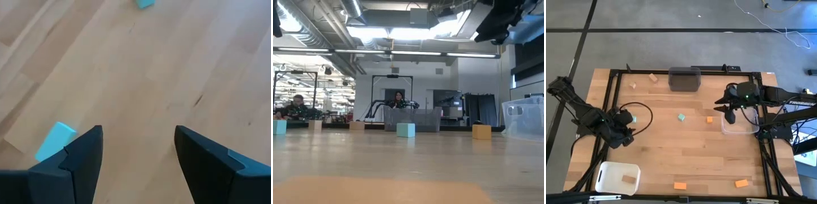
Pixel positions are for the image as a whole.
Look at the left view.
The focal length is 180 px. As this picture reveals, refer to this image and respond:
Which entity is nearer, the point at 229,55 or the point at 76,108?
the point at 76,108

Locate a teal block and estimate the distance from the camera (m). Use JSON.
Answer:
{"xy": [55, 141], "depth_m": 0.260}

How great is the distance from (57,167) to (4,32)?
366 millimetres

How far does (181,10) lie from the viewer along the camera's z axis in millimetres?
353

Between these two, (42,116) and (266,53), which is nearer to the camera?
(42,116)

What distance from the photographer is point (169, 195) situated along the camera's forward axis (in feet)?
0.94

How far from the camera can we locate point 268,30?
0.36 meters

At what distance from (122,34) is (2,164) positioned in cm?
29.7

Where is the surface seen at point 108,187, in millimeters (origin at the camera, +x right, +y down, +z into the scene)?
(-43, 133, 280)

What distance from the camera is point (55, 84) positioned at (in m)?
0.30

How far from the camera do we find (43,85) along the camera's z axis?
0.991ft

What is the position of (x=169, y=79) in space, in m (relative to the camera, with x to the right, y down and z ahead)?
(0.058, -0.039, 0.324)

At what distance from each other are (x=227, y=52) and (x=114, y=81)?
0.21 m

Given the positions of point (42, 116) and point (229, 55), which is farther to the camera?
point (229, 55)

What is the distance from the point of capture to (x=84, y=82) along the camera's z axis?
0.31 metres

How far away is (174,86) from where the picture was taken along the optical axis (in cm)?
32.3

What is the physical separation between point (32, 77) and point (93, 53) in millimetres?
115

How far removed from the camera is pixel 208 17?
35.5 centimetres
